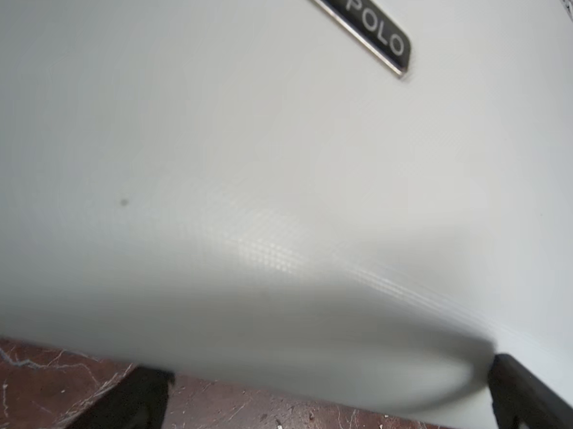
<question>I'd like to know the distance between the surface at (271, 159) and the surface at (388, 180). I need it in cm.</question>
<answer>approx. 3.1 cm</answer>
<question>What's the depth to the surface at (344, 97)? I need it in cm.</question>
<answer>approx. 7.2 cm</answer>
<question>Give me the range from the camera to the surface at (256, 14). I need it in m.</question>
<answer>approx. 0.064 m</answer>
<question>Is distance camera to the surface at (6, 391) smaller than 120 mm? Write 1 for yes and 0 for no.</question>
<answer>0</answer>
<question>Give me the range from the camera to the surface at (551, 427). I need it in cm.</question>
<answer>approx. 6.4 cm</answer>
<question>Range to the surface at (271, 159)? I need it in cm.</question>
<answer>approx. 6.1 cm</answer>
